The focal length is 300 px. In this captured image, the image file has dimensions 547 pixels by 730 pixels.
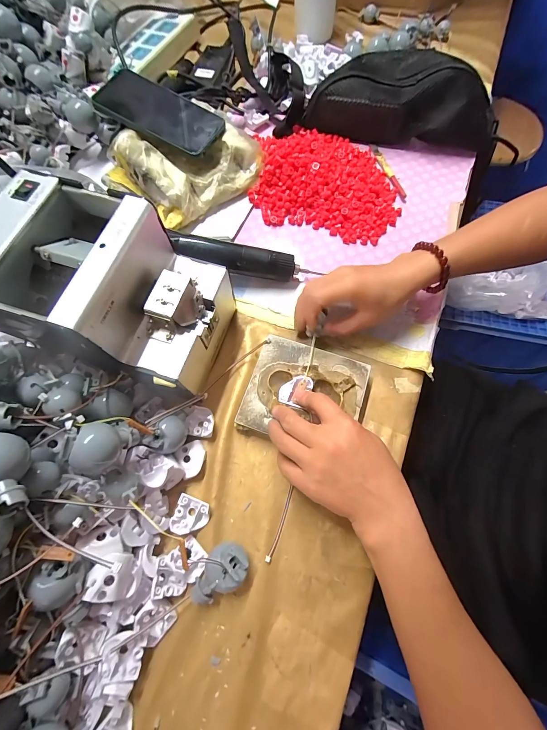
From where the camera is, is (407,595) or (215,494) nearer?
(407,595)

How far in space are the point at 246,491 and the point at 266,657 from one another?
133 mm

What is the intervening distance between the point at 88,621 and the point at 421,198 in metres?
0.607

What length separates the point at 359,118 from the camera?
461 mm

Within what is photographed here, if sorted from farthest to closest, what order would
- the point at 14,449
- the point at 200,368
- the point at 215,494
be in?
the point at 200,368 → the point at 215,494 → the point at 14,449

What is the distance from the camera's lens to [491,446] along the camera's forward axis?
34.1 centimetres

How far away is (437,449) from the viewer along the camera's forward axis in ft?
1.295

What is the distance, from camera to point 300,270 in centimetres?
37.7

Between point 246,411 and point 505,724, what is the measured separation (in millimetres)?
271

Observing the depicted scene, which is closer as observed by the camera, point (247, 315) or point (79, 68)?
point (247, 315)

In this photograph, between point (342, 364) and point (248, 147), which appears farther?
point (248, 147)

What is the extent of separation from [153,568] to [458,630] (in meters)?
0.234

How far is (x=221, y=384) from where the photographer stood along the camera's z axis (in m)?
0.340

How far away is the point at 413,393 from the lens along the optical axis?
33.4cm

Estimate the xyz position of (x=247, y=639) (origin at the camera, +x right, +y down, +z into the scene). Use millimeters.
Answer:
(-23, 237, 263)

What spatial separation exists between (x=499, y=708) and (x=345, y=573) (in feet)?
0.391

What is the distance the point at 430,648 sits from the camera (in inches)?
7.98

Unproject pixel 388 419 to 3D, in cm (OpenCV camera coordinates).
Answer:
(12.4, 5.8, 32.6)

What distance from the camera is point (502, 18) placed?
0.642 meters

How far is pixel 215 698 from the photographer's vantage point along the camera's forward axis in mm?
254

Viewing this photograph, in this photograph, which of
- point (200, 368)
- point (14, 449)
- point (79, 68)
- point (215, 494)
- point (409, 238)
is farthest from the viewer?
point (79, 68)

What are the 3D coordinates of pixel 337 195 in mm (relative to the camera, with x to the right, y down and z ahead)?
(90, -236, 417)

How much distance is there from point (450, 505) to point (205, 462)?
0.290 m
